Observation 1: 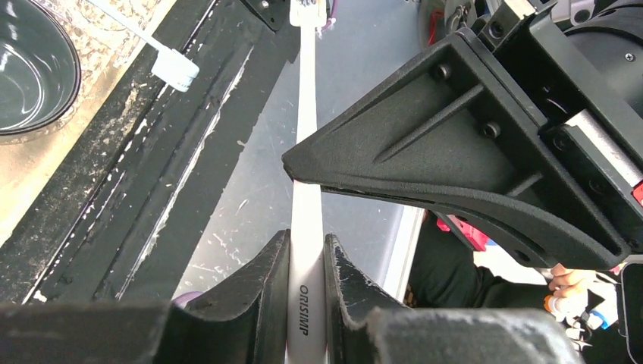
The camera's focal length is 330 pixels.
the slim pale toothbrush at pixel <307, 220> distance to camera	128 millimeters
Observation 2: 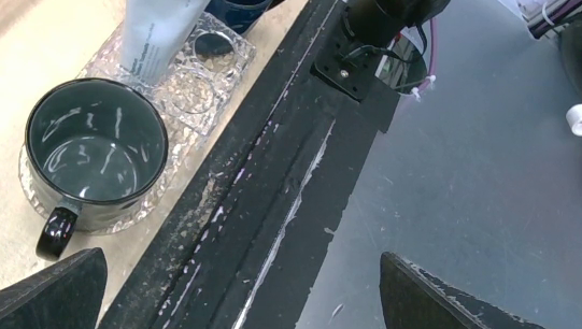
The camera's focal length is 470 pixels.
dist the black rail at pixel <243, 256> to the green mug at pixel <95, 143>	157 millimeters
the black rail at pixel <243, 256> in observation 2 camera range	406 millimeters
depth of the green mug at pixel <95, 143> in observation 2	365 millimeters
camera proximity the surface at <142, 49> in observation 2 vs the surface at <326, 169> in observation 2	the surface at <142, 49> in observation 2
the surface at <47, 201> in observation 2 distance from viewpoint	310 millimeters
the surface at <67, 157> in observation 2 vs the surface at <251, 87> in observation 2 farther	the surface at <251, 87> in observation 2
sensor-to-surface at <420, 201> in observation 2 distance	521 millimeters
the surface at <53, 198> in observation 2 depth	290 millimeters
